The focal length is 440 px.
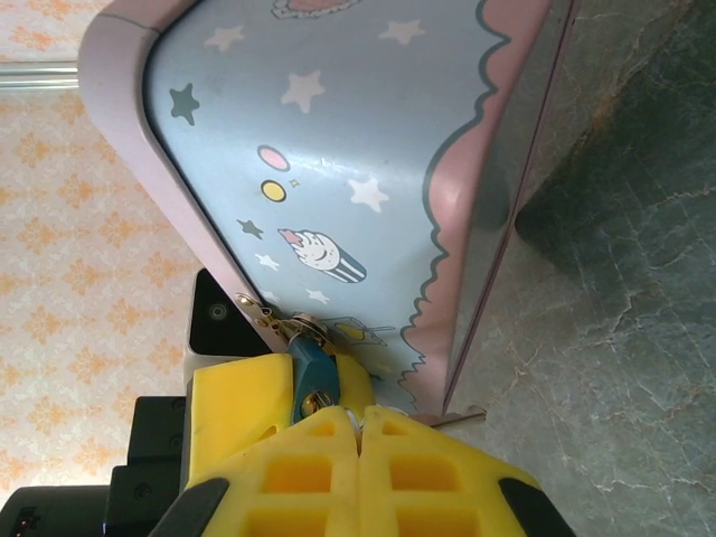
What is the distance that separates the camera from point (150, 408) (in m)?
0.166

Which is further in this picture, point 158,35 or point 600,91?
point 600,91

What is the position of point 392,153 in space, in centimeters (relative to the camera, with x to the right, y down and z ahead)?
(0.4, -1.6, 6.3)

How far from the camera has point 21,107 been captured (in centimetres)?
70.8

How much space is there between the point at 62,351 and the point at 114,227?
213 millimetres

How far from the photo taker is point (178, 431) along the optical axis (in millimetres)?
163

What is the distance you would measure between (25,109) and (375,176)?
0.882 meters

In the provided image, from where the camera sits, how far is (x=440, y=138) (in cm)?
6.0

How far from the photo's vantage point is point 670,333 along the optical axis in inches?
5.83

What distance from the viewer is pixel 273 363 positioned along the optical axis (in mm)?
119

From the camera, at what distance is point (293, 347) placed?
0.125 metres

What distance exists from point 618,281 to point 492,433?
0.170 m

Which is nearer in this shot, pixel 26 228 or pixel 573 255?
pixel 573 255

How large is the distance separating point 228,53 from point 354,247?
0.040 metres

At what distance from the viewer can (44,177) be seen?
2.312 ft

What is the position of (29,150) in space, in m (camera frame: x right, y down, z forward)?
(-0.542, -0.186, 0.705)

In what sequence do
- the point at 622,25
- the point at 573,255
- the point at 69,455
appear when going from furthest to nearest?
the point at 69,455
the point at 573,255
the point at 622,25

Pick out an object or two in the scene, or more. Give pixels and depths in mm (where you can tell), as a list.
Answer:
- pale blue cartoon-printed tin (369, 147): 64 mm
- key (459, 416)
- tiny dark teal padlock (311, 370): 116 mm
